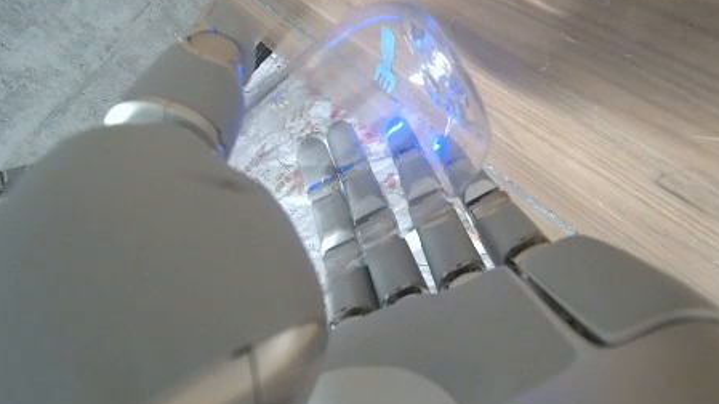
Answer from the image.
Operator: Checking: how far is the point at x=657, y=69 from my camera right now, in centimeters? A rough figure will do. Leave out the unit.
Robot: 12
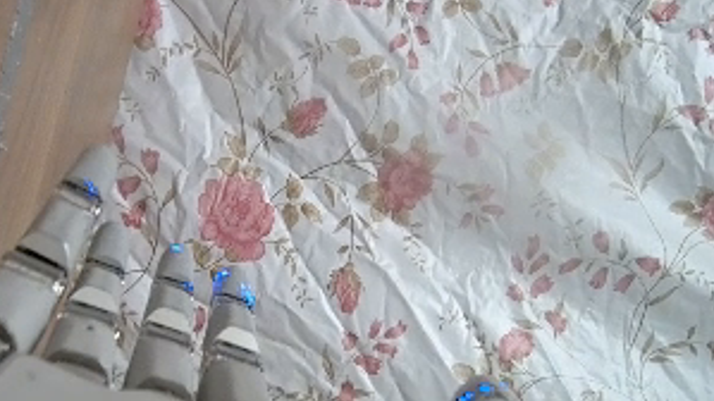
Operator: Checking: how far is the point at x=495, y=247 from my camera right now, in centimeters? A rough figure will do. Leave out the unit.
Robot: 60
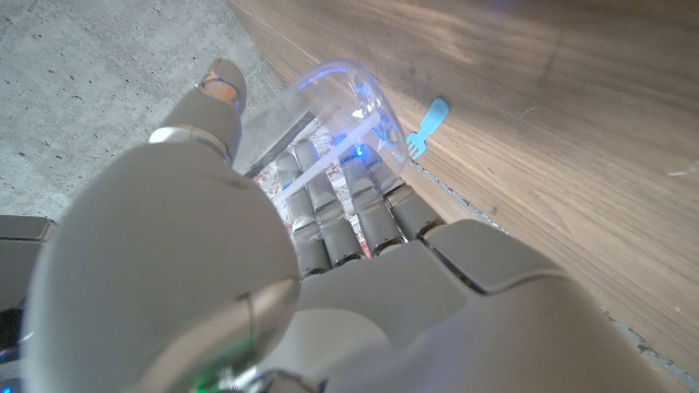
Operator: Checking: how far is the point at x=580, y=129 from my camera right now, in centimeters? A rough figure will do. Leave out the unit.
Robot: 11
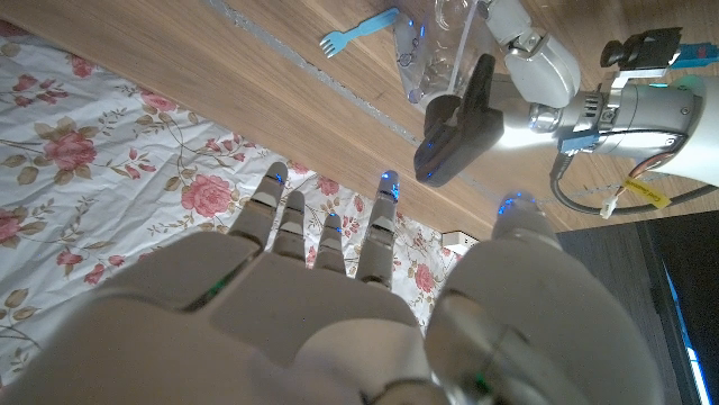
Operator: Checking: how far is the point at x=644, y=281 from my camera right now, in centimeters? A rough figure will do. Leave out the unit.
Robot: 153
